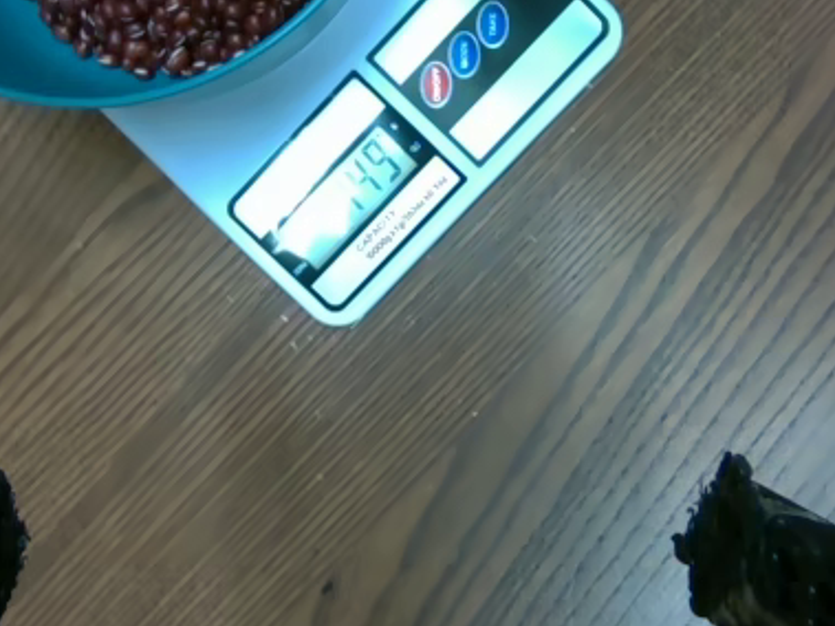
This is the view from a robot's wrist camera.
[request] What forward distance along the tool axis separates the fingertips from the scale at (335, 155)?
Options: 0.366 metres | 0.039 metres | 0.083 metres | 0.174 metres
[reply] 0.174 metres
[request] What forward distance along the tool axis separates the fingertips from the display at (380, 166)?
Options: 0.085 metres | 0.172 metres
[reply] 0.172 metres
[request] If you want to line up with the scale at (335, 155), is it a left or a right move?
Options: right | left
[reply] left
